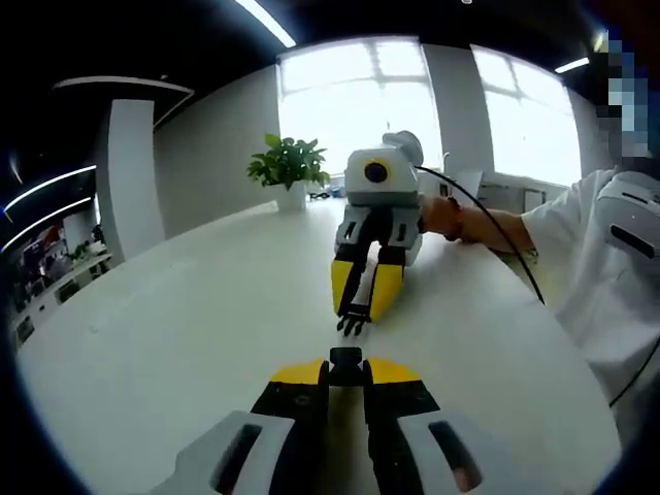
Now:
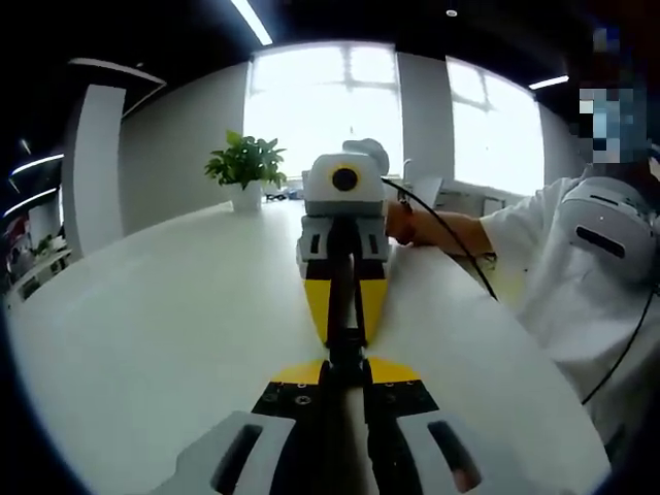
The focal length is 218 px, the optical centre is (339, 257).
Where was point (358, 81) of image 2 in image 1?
[389, 76]
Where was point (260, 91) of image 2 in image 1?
[291, 92]
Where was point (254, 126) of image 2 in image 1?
[289, 127]
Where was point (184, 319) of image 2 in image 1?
[237, 315]
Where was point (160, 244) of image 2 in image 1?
[207, 246]
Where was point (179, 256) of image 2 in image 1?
[228, 256]
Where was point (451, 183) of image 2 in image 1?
[491, 175]
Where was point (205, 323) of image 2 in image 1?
[259, 319]
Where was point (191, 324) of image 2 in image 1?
[245, 320]
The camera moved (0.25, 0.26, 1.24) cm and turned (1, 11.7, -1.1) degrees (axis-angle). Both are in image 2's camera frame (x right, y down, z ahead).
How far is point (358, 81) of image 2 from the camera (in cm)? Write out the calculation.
In image 1: (389, 76)
Lens distortion: too large to triangulate
Estimated depth: about 174.1 cm
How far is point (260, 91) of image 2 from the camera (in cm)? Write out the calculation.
In image 1: (291, 92)
Lens distortion: too large to triangulate
Estimated depth: about 177.1 cm
